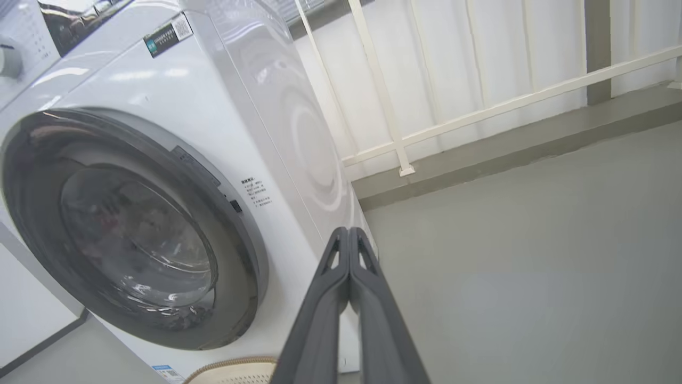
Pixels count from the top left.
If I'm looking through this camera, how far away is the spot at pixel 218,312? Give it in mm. Around 457 millimetres
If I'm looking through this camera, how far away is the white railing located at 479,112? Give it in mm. Around 1022 millimetres
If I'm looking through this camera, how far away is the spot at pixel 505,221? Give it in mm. Around 775 millimetres
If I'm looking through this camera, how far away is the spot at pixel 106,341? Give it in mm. Around 1093 millimetres
